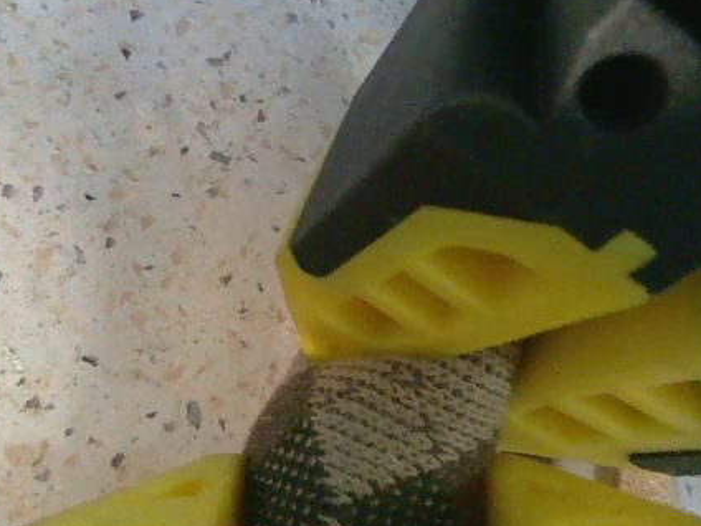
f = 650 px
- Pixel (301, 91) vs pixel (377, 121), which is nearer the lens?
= pixel (377, 121)
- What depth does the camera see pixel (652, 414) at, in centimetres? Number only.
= 7
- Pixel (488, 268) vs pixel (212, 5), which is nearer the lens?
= pixel (488, 268)
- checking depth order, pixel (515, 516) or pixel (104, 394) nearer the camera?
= pixel (515, 516)
